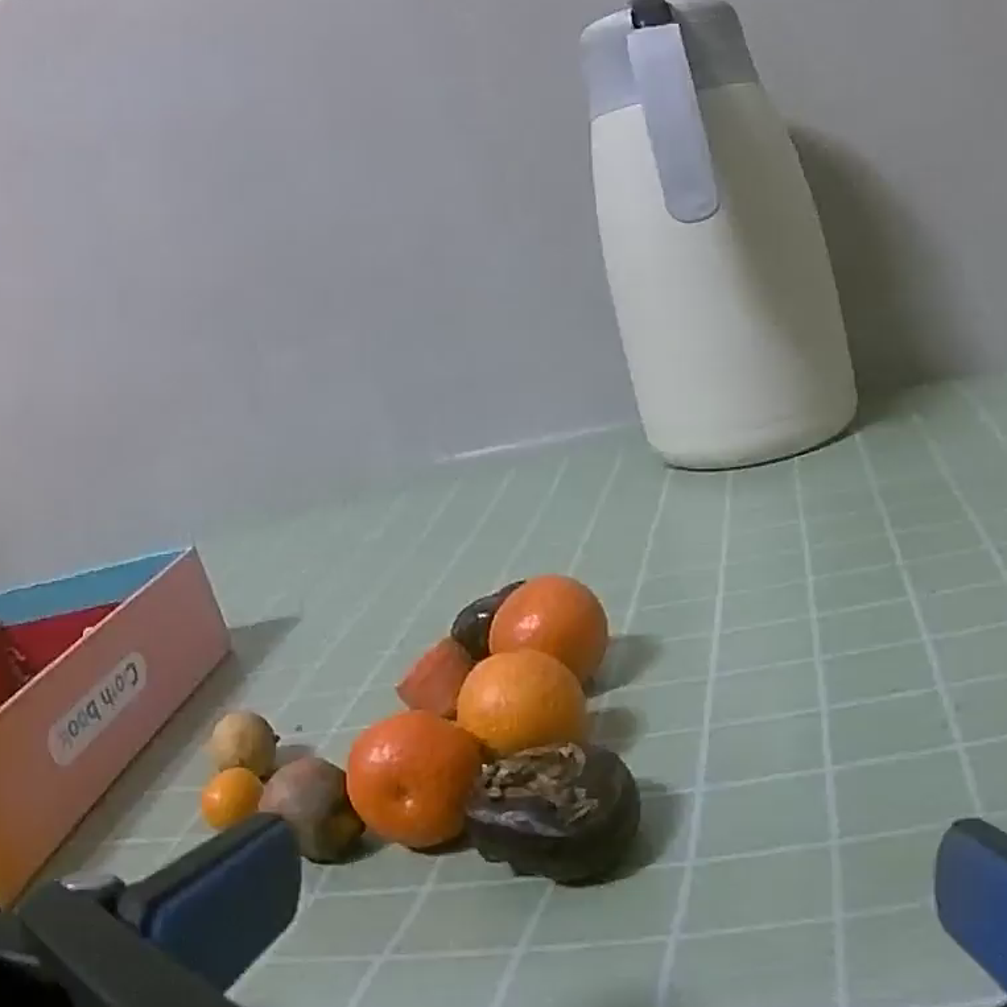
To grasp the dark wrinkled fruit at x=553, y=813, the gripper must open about 1.7 inches.
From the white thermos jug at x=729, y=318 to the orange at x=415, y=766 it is 13.3 inches.
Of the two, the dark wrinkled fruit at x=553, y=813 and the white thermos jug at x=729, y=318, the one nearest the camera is the dark wrinkled fruit.
